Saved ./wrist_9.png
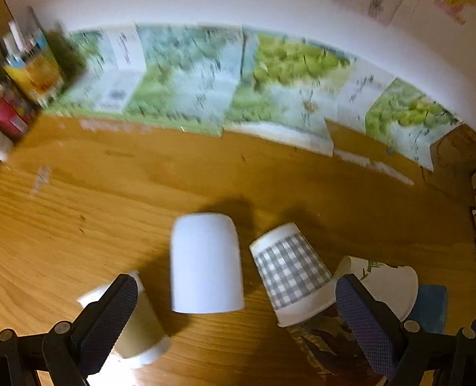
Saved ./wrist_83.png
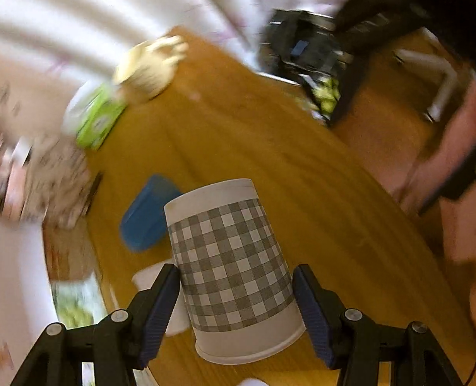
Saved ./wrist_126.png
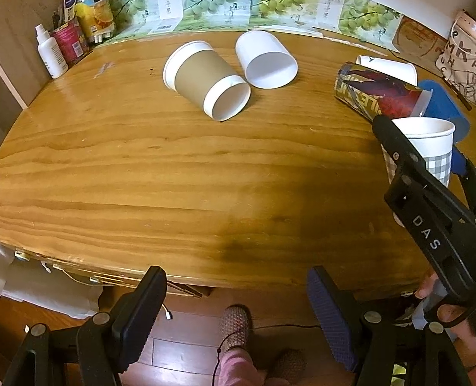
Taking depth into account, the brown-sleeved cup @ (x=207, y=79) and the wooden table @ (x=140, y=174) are 114 millimetres apart.
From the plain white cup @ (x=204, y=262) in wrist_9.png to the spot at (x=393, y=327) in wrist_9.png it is 156 millimetres.
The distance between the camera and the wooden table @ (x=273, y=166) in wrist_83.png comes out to 271 millimetres.
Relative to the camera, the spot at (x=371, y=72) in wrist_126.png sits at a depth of 219 millimetres.
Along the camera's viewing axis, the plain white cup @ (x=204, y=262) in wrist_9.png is 191 millimetres out.
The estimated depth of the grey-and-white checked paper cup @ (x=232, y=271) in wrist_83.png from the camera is 97 millimetres.
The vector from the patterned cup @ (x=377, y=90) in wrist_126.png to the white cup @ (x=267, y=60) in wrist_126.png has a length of 131 millimetres.
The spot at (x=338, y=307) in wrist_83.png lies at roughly 75 millimetres from the camera.
